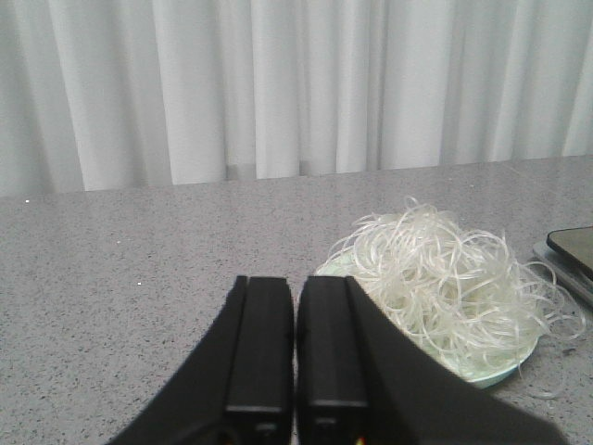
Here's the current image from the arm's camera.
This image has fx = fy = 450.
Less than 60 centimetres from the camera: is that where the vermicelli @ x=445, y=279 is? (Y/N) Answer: Y
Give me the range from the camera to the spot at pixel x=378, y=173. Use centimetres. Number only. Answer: 72.4
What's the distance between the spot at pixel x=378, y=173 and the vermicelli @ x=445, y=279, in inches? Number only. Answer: 15.9
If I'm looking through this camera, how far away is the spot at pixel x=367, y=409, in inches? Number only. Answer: 3.0
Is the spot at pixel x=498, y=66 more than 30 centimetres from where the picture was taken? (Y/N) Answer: Y
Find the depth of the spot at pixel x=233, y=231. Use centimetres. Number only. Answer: 55.3
